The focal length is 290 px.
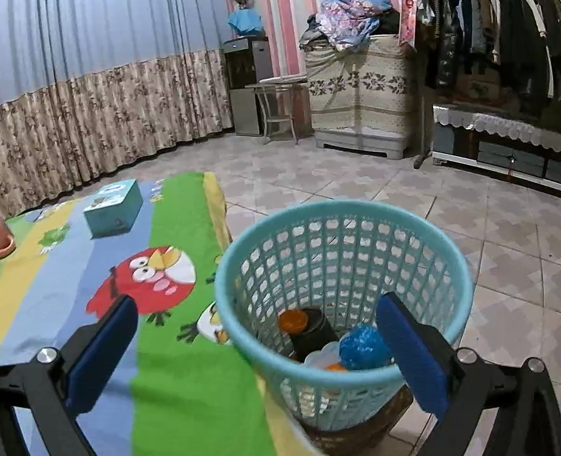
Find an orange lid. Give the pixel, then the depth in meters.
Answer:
(292, 320), 0.394 meters

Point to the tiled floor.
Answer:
(515, 240)

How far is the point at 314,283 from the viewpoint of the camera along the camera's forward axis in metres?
0.415

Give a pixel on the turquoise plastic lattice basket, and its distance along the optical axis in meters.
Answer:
[345, 230], 0.381 meters

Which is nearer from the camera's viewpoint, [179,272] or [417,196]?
[179,272]

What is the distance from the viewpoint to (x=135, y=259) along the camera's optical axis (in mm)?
326

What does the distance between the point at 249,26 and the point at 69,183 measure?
224.0cm

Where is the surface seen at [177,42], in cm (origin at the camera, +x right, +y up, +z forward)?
(-98.1, 180.9, 229.2)

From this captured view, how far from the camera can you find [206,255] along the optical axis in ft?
1.073

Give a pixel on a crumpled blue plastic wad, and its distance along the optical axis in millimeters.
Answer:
(363, 346), 330 millimeters

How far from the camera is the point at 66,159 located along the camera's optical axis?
6.200ft

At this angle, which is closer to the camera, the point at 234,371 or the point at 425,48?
the point at 234,371

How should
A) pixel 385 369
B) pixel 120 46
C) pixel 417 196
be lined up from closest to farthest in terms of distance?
pixel 385 369, pixel 417 196, pixel 120 46

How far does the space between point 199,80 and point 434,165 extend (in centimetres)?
232.3

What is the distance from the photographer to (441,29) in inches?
47.86

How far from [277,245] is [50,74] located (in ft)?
8.088

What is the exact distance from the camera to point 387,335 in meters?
0.099

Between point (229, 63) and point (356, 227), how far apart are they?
286.1cm

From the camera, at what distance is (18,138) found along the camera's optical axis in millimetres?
1496

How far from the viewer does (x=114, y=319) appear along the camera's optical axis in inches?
3.33

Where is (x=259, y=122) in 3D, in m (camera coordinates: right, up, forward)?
(-0.199, 1.040, 2.752)
